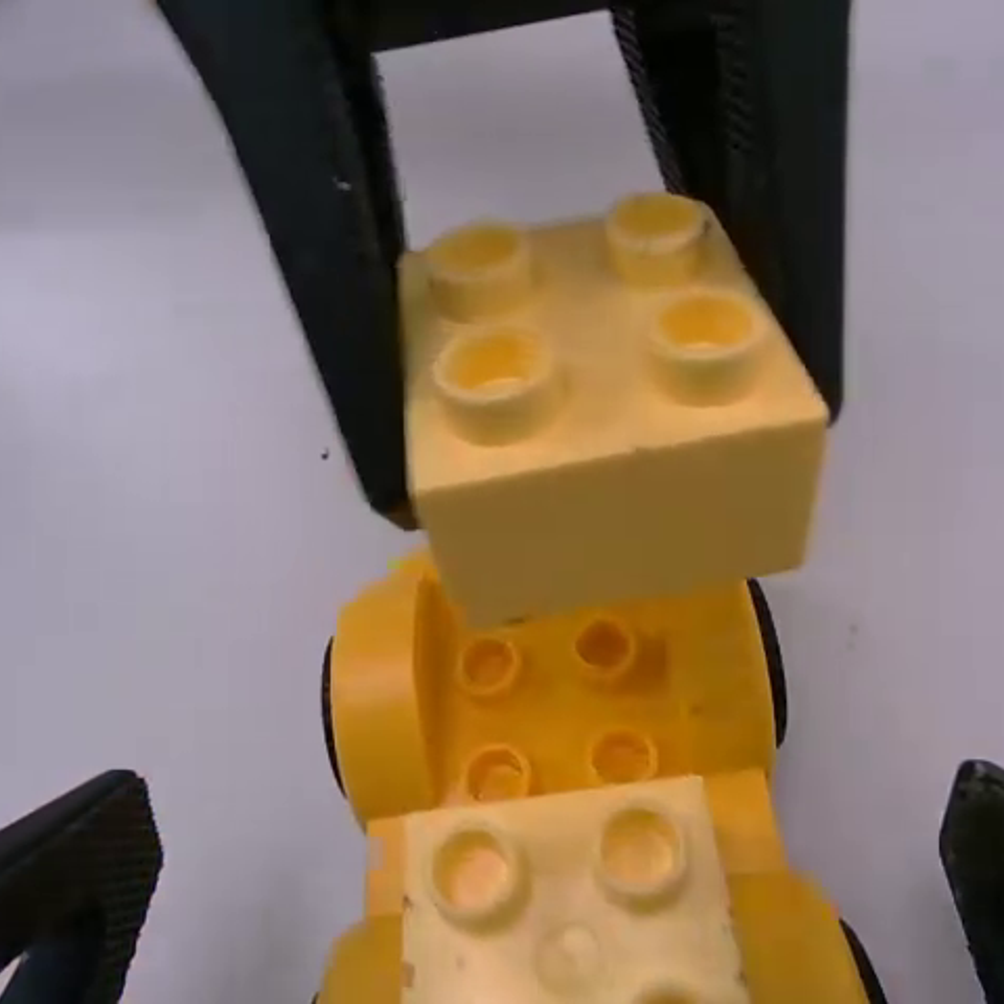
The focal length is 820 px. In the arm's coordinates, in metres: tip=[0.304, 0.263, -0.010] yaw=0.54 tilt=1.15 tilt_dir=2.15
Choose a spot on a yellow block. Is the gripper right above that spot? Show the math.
Yellow block: at (622, 513)
Spot straight below the gripper: (546, 812)
Gap right in the image ~ 0.010 m
Gap up in the image ~ 0.008 m
Image right, in the arm's axes = (cos(yaw), sin(yaw)) = (cos(0.54), sin(0.54)) = (0.858, 0.514)
Image up, in the arm's axes = (-sin(yaw), cos(yaw)) = (-0.514, 0.858)
Move = gap right * image right + gap up * image up = 0.010 * (0.858, 0.514) + 0.008 * (-0.514, 0.858) = (0.004, 0.012) m
Goal = tip + move = (0.304, 0.263) + (0.004, 0.012) = (0.308, 0.275) m
Distance to move = sqrt(0.004**2 + 0.012**2) = 0.013 m
Lined up (within 0.02 m)? 0.013 < 0.02, so yes
